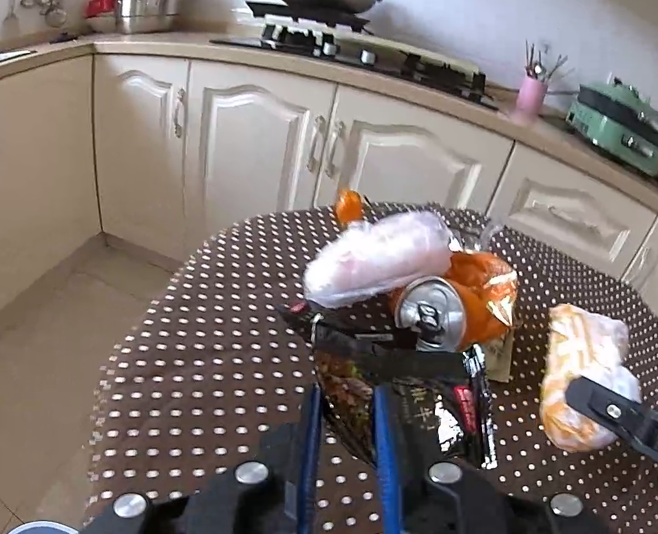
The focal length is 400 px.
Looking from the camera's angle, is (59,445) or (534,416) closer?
(534,416)

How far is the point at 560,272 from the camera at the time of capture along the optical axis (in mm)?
417

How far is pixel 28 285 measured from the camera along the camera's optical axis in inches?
41.35

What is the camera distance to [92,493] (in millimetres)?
151

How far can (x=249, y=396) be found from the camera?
0.716 feet

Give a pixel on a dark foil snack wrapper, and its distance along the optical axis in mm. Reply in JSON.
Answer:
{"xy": [432, 413], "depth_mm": 130}

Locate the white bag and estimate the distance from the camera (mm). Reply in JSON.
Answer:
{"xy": [580, 356], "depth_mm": 209}

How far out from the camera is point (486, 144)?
2.654ft

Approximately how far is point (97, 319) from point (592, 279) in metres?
1.292

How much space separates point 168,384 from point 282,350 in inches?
3.01

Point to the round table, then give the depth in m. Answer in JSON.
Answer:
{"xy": [224, 369], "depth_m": 0.230}

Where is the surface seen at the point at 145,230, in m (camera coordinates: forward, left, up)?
(1.293, 0.643, 0.136)

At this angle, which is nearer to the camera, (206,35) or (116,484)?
(116,484)

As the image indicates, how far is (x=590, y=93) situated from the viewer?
0.886 meters

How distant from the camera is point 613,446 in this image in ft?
0.721

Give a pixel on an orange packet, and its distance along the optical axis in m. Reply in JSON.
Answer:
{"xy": [489, 285], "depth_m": 0.289}

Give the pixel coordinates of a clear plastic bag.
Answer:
[380,259]

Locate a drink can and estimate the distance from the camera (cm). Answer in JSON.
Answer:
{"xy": [432, 317], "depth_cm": 25.3}

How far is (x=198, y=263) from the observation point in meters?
0.311

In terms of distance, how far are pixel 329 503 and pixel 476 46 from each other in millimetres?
1399

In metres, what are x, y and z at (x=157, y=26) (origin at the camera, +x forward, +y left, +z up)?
(1.236, 0.665, 0.940)

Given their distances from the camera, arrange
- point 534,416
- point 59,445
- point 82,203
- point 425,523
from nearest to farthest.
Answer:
point 425,523
point 534,416
point 59,445
point 82,203

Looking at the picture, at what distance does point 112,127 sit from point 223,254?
1.092m
